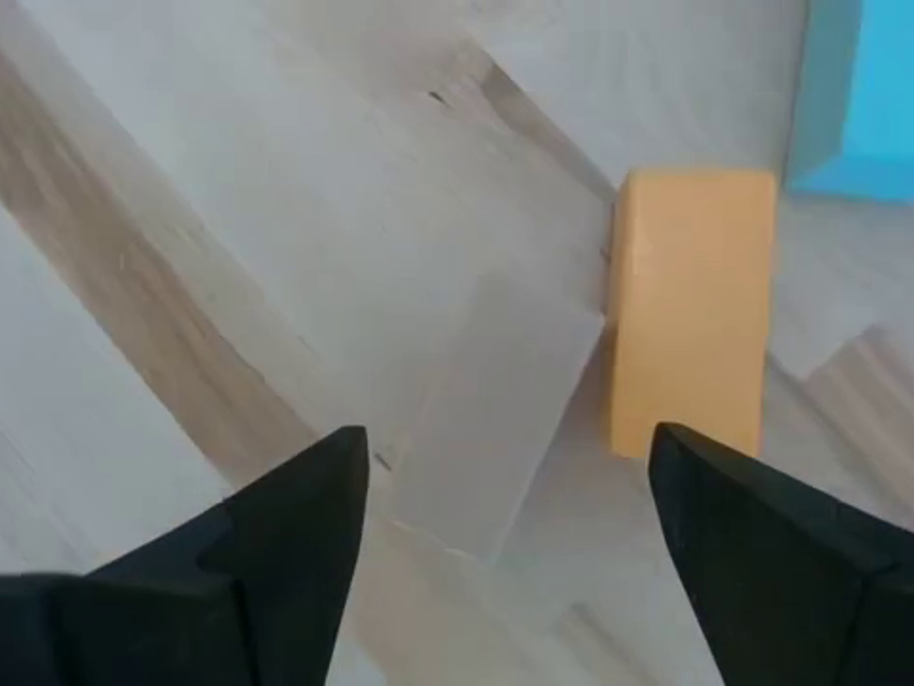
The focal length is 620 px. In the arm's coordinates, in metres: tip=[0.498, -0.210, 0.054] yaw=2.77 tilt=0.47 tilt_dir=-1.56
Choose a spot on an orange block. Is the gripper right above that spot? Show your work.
Orange block: pixel (690, 303)
Going straight down, the gripper lands at: (524, 440)
Offset right in the image ≈ 0.034 m
Offset up in the image ≈ 0.028 m
Image right, in the arm's axes = (cos(yaw), sin(yaw)) = (cos(2.77), sin(2.77)) = (-0.932, 0.363)
Image up, in the arm's axes = (-sin(yaw), cos(yaw)) = (-0.363, -0.932)
Move = offset right × image right + offset up × image up = 0.034 × (-0.932, 0.363) + 0.028 × (-0.363, -0.932) = (-0.042, -0.014) m
New position = tip + move = (0.498, -0.210) + (-0.042, -0.014) = (0.456, -0.224) m
Distance to move = √((-0.042)² + (-0.014)²) = 0.044 m
Lined up (within 0.02 m)? 0.044 ≥ 0.02, so no
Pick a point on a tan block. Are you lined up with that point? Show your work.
Tan block: pixel (486, 412)
Going straight down, the gripper lands at: (524, 440)
Offset right in the image ≈ -0.008 m
Offset up in the image ≈ 0.007 m
Image right, in the arm's axes = (cos(yaw), sin(yaw)) = (cos(2.77), sin(2.77)) = (-0.932, 0.363)
Image up, in the arm's axes = (-sin(yaw), cos(yaw)) = (-0.363, -0.932)
Move = offset right × image right + offset up × image up = -0.008 × (-0.932, 0.363) + 0.007 × (-0.363, -0.932) = (0.005, -0.009) m
New position = tip + move = (0.498, -0.210) + (0.005, -0.009) = (0.503, -0.219) m
Distance to move = √(0.005² + (-0.009)²) = 0.010 m
Lined up (within 0.02 m)? 0.010 < 0.02, so yes
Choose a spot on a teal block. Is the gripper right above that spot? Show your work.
Teal block: pixel (905, 86)
Going straight down, the gripper lands at: (524, 440)
Offset right in the image ≈ 0.075 m
Offset up in the image ≈ 0.070 m
Image right, in the arm's axes = (cos(yaw), sin(yaw)) = (cos(2.77), sin(2.77)) = (-0.932, 0.363)
Image up, in the arm's axes = (-sin(yaw), cos(yaw)) = (-0.363, -0.932)
Move = offset right × image right + offset up × image up = 0.075 × (-0.932, 0.363) + 0.070 × (-0.363, -0.932) = (-0.095, -0.038) m
New position = tip + move = (0.498, -0.210) + (-0.095, -0.038) = (0.403, -0.248) m
Distance to move = √((-0.095)² + (-0.038)²) = 0.102 m
Lined up (within 0.02 m)? 0.102 ≥ 0.02, so no
